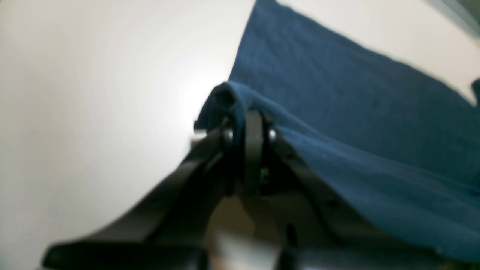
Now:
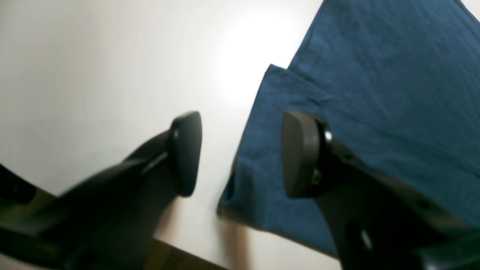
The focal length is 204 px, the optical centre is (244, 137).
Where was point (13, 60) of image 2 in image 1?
out of view
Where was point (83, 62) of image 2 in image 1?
out of view
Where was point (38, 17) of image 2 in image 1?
out of view
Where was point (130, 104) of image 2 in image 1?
out of view
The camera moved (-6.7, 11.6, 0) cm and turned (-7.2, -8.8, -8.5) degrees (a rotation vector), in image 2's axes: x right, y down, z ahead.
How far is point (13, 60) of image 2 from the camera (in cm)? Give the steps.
Match in image 1: out of view, so can't triangulate
Depth by eye ≈ 16.5 cm
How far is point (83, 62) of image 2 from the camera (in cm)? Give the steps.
Match in image 1: out of view, so can't triangulate
Depth by eye ≈ 17.2 cm
